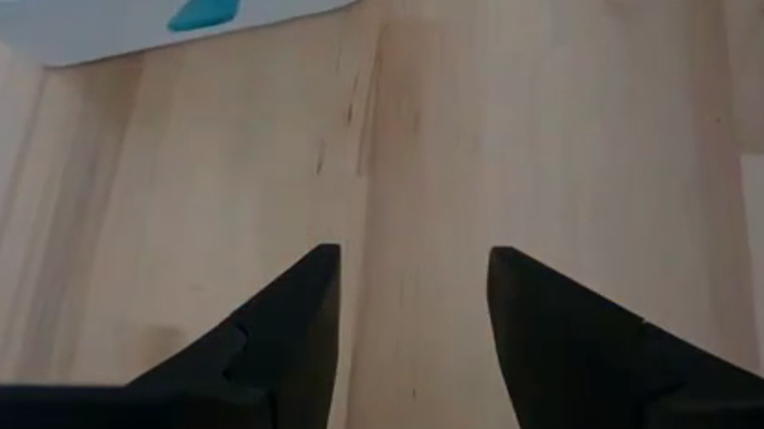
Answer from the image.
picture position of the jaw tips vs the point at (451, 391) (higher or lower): Higher.
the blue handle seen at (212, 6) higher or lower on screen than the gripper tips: Higher.
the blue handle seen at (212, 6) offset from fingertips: Left 7.2cm, up 3.8cm, forward 14.6cm.
